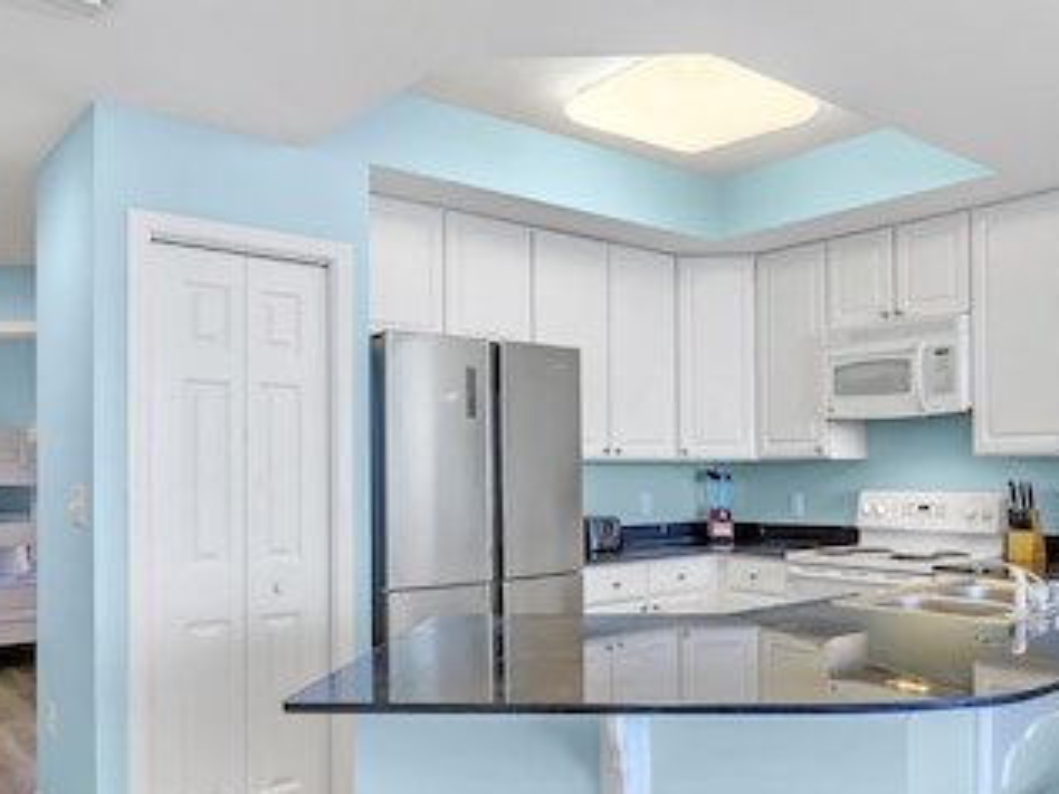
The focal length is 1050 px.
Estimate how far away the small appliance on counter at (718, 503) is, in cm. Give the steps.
Opposite edges: (719, 469), (721, 548)
True span ≈ 40.9 cm
Span in the image = √((721 − 719)² + (548 − 469)²) = 79 px
Depth = focal length × true span / span in the image = 1050 × 40.9 / 79 = 543.6 cm
